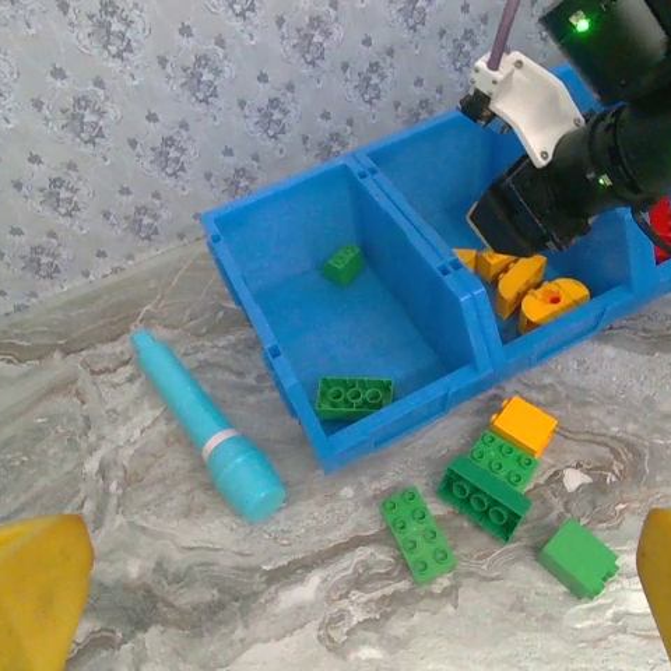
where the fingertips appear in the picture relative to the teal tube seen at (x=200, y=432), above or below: below
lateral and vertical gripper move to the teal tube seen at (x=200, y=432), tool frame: left 0.13m and down 0.19m
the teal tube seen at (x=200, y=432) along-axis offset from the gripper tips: 0.30m
